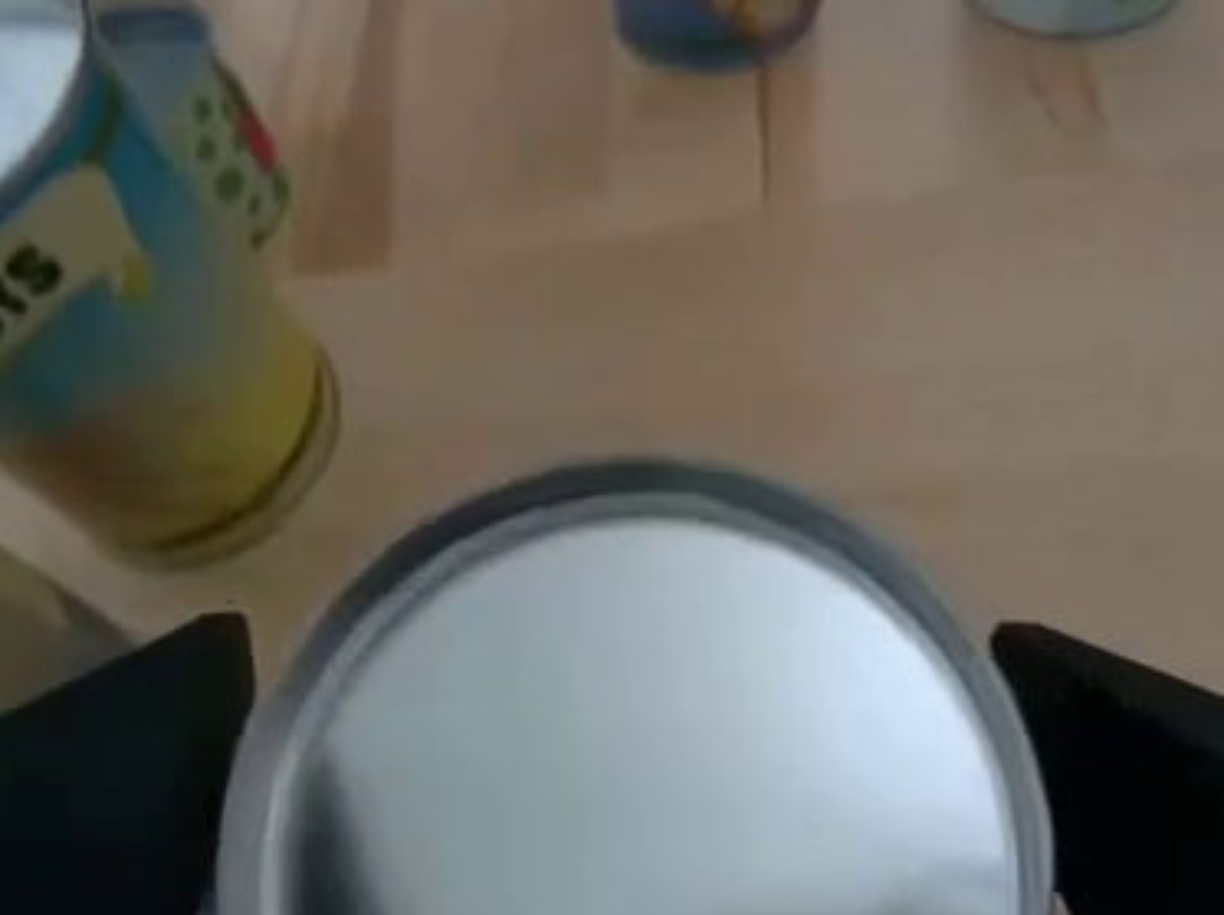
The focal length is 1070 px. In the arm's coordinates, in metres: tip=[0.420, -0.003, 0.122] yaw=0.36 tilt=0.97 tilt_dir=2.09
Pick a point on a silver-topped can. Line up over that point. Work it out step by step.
Silver-topped can: at (638, 778)
Going straight down, the gripper lands at: (647, 680)
Error right in the image ≈ 0.000 m
Error up in the image ≈ -0.013 m
Image right, in the arm's axes = (cos(yaw), sin(yaw)) = (cos(0.36), sin(0.36)) = (0.936, 0.352)
Image up, in the arm's axes = (-sin(yaw), cos(yaw)) = (-0.352, 0.936)
Move = error right * image right + error up * image up = 0.000 * (0.936, 0.352) + (-0.013) * (-0.352, 0.936) = (0.005, -0.012) m
Target = tip + move = (0.420, -0.003) + (0.005, -0.012) = (0.425, -0.015) m
Length of the move = sqrt(0.005^2 + (-0.012)^2) = 0.013 m
Lined up already (within 0.02 m)? 0.013 < 0.02, so yes
